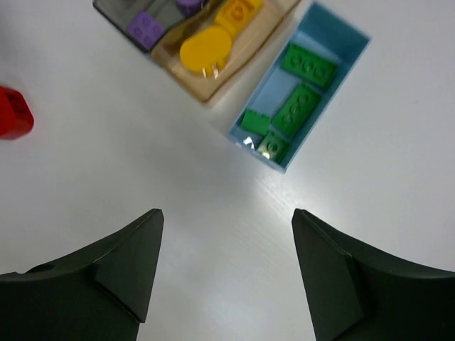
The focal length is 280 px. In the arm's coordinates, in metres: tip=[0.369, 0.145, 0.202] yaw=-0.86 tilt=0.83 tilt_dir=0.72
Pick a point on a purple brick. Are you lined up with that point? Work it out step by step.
Purple brick: pixel (144, 28)
Going straight down, the gripper lands at: (231, 185)
Gap right in the picture ≈ -0.099 m
Gap up in the picture ≈ 0.185 m
Picture right, in the arm's axes = (cos(yaw), sin(yaw)) = (cos(-0.86), sin(-0.86)) = (0.652, -0.758)
Picture up, in the arm's axes = (-sin(yaw), cos(yaw)) = (0.758, 0.652)
Move = gap right * picture right + gap up * picture up = -0.099 * (0.652, -0.758) + 0.185 * (0.758, 0.652) = (0.076, 0.196) m
New position = tip + move = (0.369, 0.145) + (0.076, 0.196) = (0.445, 0.341) m
Distance to move = sqrt(0.076^2 + 0.196^2) = 0.210 m
Lined up (within 0.02 m)? 0.210 >= 0.02, so no
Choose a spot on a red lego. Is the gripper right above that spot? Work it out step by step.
Red lego: pixel (16, 118)
Going straight down, the gripper lands at: (231, 185)
Gap right in the picture ≈ -0.259 m
Gap up in the picture ≈ 0.084 m
Picture right, in the arm's axes = (cos(yaw), sin(yaw)) = (cos(-0.86), sin(-0.86)) = (0.652, -0.758)
Picture up, in the arm's axes = (-sin(yaw), cos(yaw)) = (0.758, 0.652)
Move = gap right * picture right + gap up * picture up = -0.259 * (0.652, -0.758) + 0.084 * (0.758, 0.652) = (-0.105, 0.251) m
New position = tip + move = (0.369, 0.145) + (-0.105, 0.251) = (0.264, 0.396) m
Distance to move = sqrt((-0.105)^2 + 0.251^2) = 0.272 m
Lined up (within 0.02 m)? 0.272 >= 0.02, so no
